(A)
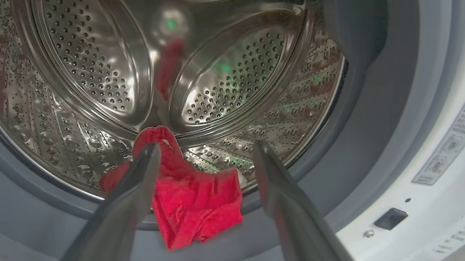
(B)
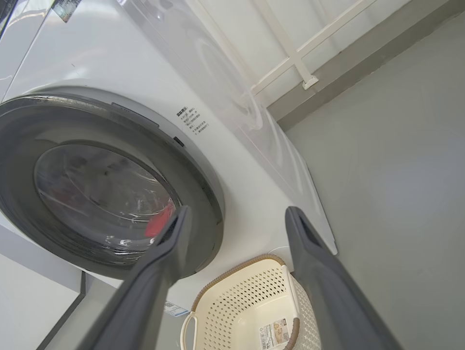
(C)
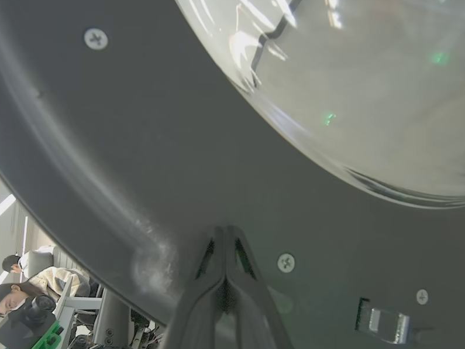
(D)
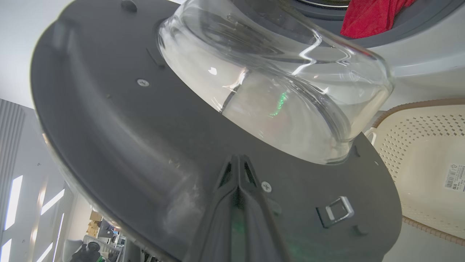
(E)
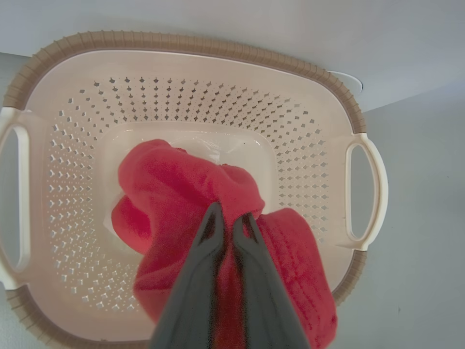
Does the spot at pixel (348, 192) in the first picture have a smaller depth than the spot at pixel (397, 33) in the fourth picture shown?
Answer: yes
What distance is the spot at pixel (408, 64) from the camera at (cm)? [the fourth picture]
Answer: 29.9 centimeters
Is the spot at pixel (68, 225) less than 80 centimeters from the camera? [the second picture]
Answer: yes
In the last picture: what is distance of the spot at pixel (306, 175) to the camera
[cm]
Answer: 24.4 centimeters
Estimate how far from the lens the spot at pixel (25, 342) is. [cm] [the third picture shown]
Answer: 18.2 centimeters
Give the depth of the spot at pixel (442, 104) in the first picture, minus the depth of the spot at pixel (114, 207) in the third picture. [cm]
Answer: 4.4 centimeters
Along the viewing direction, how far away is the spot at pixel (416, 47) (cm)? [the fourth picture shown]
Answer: 25.9 centimeters
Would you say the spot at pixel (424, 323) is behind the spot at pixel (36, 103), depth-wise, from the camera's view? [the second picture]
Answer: yes
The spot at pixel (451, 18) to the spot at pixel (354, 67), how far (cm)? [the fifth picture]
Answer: 8.0 centimeters
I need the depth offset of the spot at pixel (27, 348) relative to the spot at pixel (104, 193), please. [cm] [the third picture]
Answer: 7.6 centimeters
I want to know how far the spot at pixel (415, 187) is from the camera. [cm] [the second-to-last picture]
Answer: 37.8 centimeters
